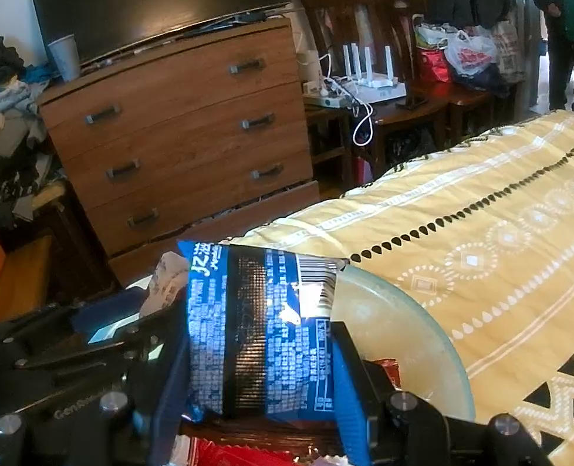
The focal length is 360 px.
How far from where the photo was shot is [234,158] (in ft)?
3.723

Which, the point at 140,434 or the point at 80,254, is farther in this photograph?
the point at 80,254

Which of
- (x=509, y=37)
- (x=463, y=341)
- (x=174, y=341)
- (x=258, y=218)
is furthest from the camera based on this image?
(x=509, y=37)

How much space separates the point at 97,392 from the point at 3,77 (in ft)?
4.096

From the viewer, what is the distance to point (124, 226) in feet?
3.505

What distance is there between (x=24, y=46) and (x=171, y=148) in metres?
0.724

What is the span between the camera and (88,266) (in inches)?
42.20

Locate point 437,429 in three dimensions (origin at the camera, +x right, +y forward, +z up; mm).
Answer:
(35, 68, -44)

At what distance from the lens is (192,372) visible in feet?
0.347

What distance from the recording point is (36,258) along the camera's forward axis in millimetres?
792

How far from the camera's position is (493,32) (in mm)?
1435

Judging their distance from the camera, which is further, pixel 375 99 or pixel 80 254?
pixel 375 99

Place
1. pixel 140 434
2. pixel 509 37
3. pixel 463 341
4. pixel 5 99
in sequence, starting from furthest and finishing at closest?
pixel 509 37
pixel 5 99
pixel 463 341
pixel 140 434

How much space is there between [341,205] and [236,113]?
1.925 ft

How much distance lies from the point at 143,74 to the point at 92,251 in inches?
23.74

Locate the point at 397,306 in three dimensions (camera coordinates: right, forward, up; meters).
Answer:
(0.107, 0.330, -0.069)

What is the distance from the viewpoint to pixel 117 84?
2.790 ft

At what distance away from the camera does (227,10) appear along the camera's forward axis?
1035mm

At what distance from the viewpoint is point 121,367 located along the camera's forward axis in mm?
132

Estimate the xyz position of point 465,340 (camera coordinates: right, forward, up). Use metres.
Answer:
(0.229, 0.401, -0.131)

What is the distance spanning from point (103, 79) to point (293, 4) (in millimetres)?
889

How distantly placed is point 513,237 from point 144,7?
118.4cm

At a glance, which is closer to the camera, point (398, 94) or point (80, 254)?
point (80, 254)
